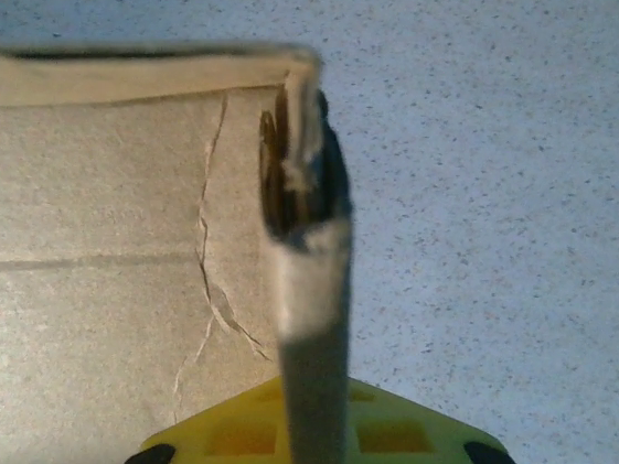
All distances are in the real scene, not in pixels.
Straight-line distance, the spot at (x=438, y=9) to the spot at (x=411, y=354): 26.0 centimetres.
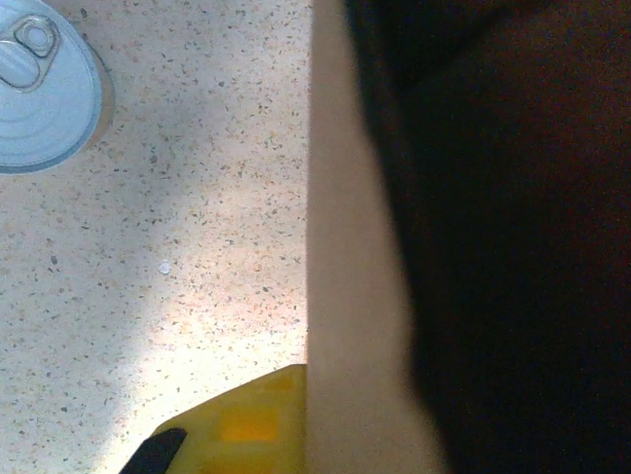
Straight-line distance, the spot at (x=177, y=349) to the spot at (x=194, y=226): 9.0 centimetres.
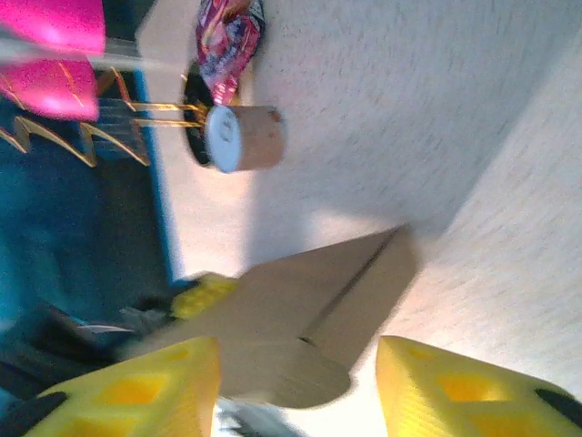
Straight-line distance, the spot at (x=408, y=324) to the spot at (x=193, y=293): 20.3 centimetres.
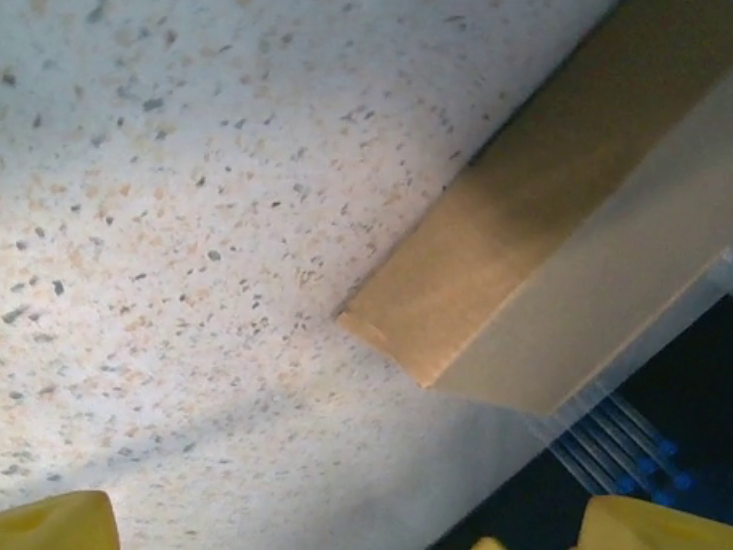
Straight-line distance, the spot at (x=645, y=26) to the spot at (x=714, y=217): 10.9 centimetres.
